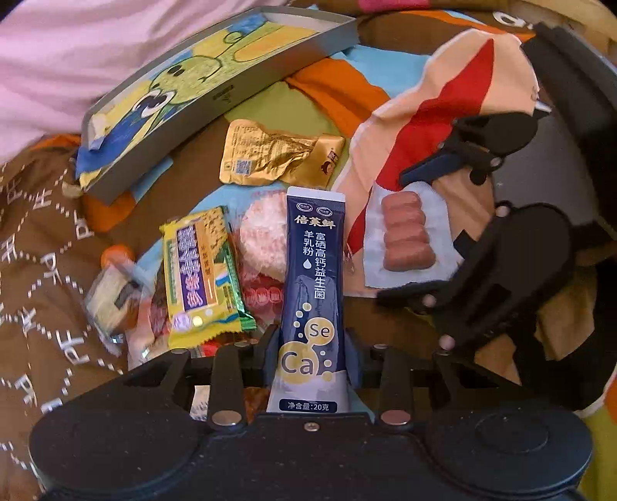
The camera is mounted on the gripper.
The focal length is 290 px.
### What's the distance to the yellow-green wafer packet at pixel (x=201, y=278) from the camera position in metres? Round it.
0.18m.

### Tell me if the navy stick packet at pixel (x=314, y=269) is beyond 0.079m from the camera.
Yes.

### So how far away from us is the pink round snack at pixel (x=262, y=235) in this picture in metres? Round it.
0.20m.

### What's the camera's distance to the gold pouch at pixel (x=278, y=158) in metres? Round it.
0.23m.

